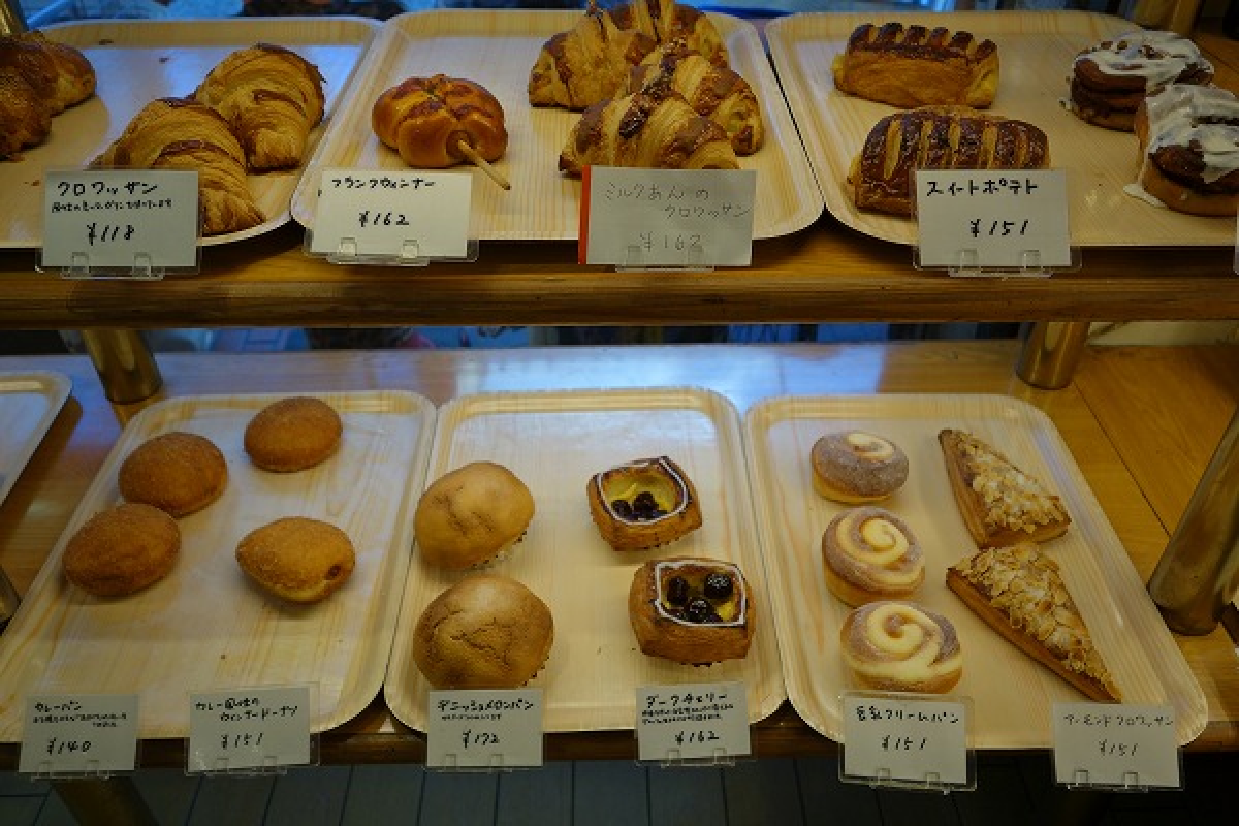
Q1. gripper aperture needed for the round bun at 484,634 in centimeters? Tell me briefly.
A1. Best guess: 8.7 centimeters.

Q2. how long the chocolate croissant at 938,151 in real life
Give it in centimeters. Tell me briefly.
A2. About 11.9 centimeters, I think.

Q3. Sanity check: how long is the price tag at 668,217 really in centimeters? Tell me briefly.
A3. Somewhere around 9.1 centimeters.

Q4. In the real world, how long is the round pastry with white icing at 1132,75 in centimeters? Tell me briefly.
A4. I'd put the round pastry with white icing at 1132,75 at 9.2 centimeters.

